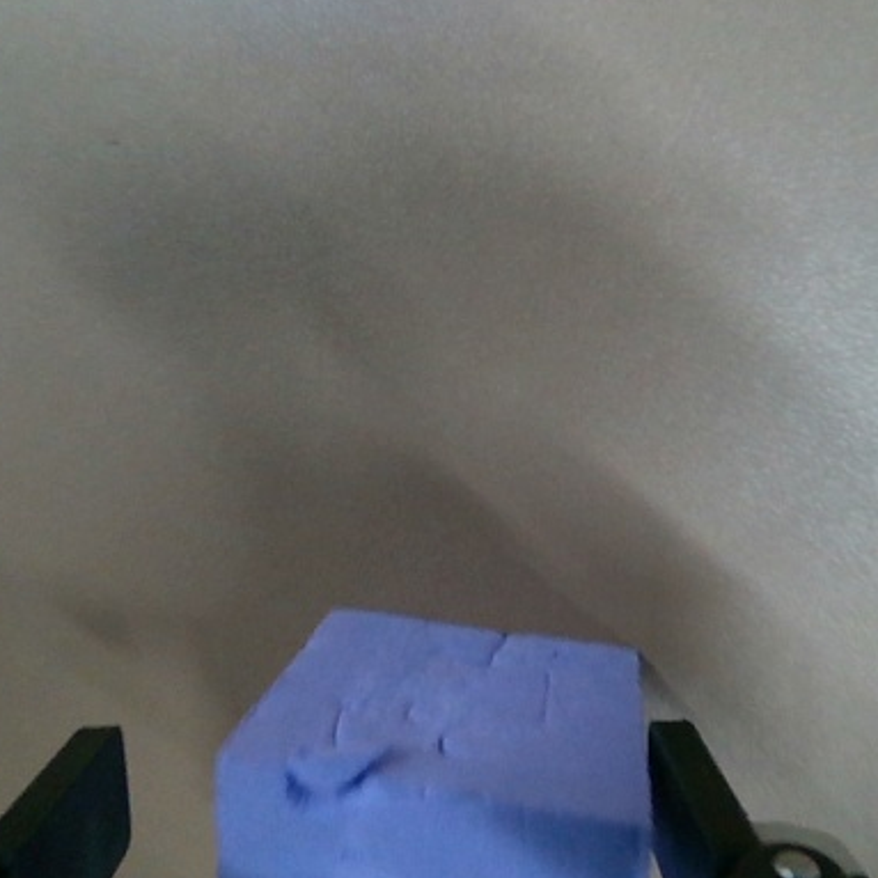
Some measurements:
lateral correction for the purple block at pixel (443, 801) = Right 1.0 cm
